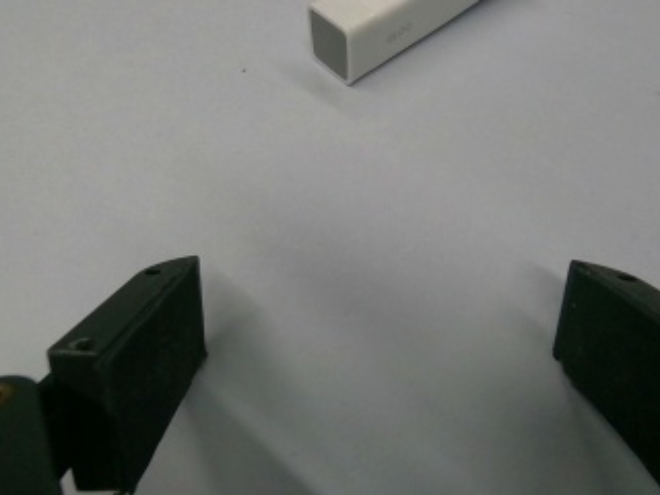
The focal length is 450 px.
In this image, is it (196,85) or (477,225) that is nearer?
(477,225)

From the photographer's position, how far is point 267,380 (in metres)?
0.099

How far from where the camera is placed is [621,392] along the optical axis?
0.071 metres

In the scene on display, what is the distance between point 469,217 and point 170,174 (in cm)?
8.3

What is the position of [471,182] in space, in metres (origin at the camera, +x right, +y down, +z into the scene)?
(0.039, -0.018, 0.123)

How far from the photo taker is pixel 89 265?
0.113m

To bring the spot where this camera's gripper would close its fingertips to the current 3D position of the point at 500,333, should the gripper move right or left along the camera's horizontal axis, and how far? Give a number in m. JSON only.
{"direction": "right", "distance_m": 0.029}

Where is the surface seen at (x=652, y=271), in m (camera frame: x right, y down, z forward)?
(0.080, 0.006, 0.109)

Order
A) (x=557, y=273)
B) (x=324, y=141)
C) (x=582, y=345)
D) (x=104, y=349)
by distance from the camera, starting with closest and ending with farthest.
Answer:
(x=104, y=349)
(x=582, y=345)
(x=557, y=273)
(x=324, y=141)

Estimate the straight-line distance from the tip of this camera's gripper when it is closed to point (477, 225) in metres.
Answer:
0.031

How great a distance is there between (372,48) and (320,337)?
0.287ft

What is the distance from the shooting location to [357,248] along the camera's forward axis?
11.4 cm

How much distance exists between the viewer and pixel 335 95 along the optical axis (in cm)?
14.0

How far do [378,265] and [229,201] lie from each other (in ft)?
0.143

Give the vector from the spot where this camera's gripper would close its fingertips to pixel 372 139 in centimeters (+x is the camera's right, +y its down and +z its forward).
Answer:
(0.2, -3.8, 1.8)

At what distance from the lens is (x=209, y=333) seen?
0.104 m

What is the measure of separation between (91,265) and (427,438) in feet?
0.295

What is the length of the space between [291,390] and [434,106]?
9.3 cm

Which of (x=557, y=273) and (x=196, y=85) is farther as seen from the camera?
(x=196, y=85)

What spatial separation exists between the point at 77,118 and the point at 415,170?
0.340 feet

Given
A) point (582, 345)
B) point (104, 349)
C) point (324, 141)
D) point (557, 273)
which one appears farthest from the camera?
point (324, 141)

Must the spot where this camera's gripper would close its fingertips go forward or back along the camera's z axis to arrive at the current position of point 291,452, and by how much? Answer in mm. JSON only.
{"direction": "back", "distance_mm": 21}

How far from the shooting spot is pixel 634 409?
6.8 centimetres

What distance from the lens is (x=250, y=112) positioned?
5.39 inches

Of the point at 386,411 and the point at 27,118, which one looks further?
the point at 27,118

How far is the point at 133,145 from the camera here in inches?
5.19

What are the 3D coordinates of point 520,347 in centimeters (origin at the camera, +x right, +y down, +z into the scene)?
(4.3, 2.3, 10.1)
